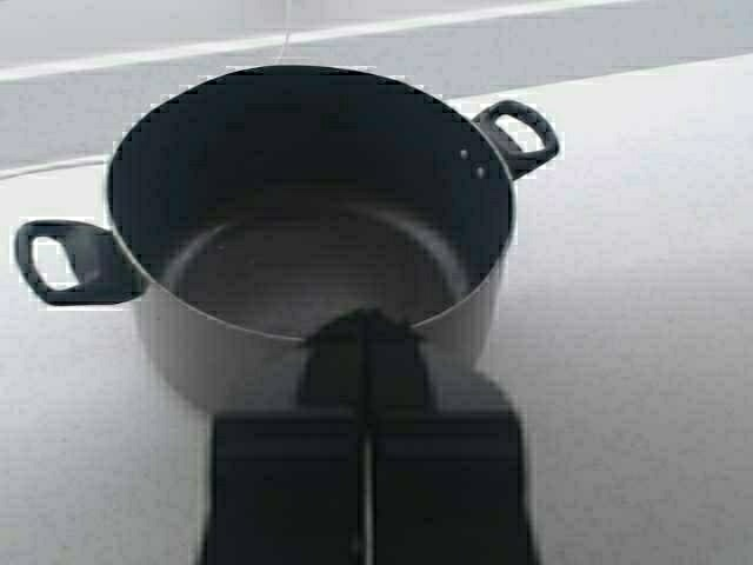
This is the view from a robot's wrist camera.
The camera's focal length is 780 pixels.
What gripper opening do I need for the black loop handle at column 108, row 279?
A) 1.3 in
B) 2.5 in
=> B
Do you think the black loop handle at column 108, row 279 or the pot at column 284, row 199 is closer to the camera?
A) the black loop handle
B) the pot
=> A
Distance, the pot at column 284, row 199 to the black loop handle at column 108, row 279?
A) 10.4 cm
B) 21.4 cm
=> B
